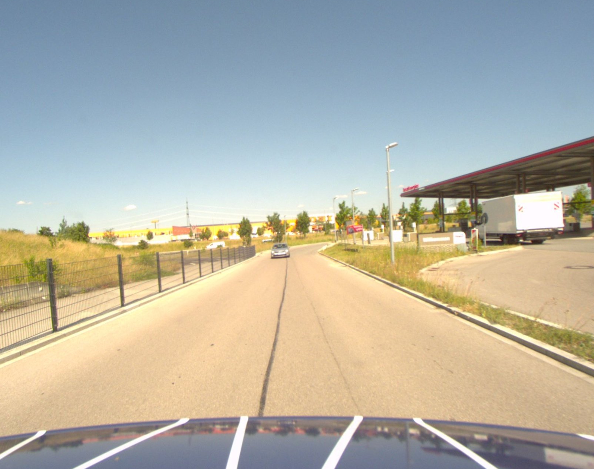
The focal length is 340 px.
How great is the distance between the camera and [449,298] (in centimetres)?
842

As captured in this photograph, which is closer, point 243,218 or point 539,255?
point 539,255

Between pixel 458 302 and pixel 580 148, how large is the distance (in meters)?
22.9

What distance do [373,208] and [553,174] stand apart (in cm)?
3631

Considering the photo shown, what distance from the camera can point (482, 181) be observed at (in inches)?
1610

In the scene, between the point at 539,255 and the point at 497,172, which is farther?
the point at 497,172

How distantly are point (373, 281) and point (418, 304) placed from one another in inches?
177

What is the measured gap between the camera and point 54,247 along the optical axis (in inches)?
856

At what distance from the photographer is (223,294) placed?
10.9 meters

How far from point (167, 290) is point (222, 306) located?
4.95 m

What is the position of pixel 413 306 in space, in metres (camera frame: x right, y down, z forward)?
(2.72, 1.76, 8.67)

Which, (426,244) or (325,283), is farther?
(426,244)

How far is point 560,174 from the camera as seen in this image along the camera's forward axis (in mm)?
34446

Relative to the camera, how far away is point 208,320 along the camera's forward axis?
23.8 feet

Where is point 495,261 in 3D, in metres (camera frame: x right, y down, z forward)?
(8.78, 1.30, 17.03)

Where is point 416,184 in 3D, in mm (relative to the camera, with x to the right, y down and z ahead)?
(15205, -6544, 48303)

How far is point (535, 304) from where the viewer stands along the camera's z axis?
848 centimetres

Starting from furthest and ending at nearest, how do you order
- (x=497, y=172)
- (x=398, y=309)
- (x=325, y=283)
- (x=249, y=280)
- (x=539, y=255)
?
1. (x=497, y=172)
2. (x=539, y=255)
3. (x=249, y=280)
4. (x=325, y=283)
5. (x=398, y=309)

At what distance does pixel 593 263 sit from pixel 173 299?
609 inches

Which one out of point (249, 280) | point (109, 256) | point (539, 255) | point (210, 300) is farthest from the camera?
point (109, 256)

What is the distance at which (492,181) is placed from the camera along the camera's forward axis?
41187 millimetres

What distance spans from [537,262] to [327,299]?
427 inches

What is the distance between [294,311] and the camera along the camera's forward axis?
822cm
